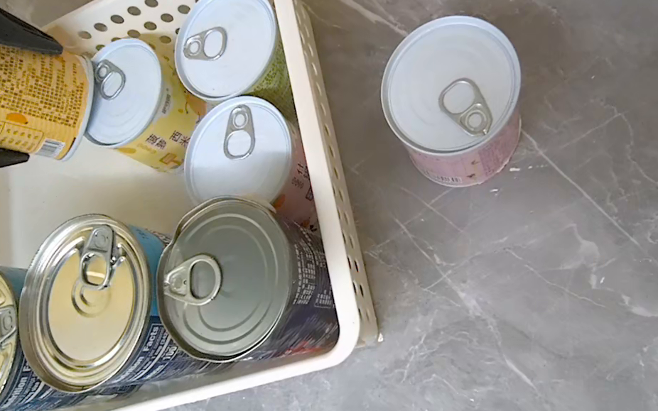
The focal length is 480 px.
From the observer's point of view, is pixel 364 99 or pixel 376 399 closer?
pixel 376 399

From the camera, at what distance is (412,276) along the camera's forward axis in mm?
305

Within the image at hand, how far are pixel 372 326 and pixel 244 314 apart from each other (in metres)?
0.098

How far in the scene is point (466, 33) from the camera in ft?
0.866

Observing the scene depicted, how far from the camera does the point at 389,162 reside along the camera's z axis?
1.075ft

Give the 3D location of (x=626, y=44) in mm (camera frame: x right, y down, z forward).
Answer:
(183, -92, 290)

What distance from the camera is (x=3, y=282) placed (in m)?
0.286

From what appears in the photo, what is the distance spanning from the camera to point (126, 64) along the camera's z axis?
1.155ft

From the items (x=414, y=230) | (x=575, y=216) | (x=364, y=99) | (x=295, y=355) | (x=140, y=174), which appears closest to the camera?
(x=295, y=355)

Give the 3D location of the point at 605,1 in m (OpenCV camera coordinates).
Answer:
(0.176, -0.120, 0.300)

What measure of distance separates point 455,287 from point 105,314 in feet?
0.656

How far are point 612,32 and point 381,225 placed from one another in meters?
0.182

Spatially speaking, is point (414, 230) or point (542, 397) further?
point (414, 230)

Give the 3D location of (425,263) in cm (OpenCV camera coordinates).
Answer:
(6.4, 3.6, 30.4)

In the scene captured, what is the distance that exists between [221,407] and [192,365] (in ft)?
0.232

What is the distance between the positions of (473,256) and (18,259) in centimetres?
39.1

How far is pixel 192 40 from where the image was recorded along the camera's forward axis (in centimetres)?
33.4

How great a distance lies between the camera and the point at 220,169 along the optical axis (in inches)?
11.98

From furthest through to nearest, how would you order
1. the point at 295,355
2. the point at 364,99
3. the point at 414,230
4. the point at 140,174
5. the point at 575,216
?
1. the point at 140,174
2. the point at 364,99
3. the point at 414,230
4. the point at 575,216
5. the point at 295,355

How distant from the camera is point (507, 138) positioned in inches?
10.49

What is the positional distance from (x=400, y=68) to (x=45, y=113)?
22.9 cm

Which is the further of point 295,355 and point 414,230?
point 414,230

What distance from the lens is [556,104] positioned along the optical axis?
0.297 m
